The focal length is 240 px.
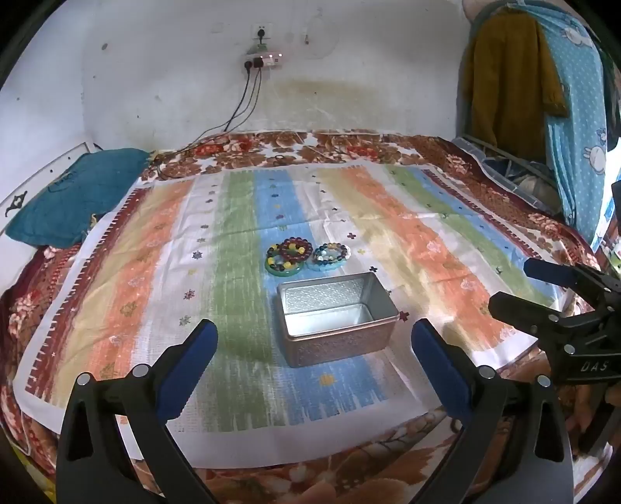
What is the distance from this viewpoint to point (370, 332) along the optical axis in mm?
272

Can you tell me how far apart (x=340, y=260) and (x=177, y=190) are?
59.8cm

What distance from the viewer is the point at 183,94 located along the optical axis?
0.770 meters

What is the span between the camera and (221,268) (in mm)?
416

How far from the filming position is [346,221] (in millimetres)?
554

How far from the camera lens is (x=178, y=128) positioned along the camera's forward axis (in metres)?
0.863

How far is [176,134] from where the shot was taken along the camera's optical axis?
0.874m

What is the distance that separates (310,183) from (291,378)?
0.593 m

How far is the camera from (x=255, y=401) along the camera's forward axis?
23.2 centimetres

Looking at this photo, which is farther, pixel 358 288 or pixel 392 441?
pixel 358 288

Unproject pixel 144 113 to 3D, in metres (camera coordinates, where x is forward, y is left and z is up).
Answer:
(0.757, 0.802, 0.671)

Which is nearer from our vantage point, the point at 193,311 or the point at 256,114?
the point at 193,311

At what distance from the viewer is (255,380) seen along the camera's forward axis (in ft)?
0.840

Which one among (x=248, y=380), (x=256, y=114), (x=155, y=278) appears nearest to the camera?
(x=248, y=380)

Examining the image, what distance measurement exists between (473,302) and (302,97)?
1050 millimetres

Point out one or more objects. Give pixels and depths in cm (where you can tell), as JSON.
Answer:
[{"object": "green bangle", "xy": [281, 269]}, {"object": "teal pillow", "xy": [73, 202]}, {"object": "striped pastel cloth", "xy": [155, 271], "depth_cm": 39.0}, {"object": "dark red beaded bracelet", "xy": [296, 248]}, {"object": "floral brown bedspread", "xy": [349, 143], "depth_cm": 99.6}, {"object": "blue dotted cloth", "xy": [574, 128]}]

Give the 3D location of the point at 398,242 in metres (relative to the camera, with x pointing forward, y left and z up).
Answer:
(0.503, -0.185, 0.030)

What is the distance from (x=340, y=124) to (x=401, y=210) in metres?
0.676
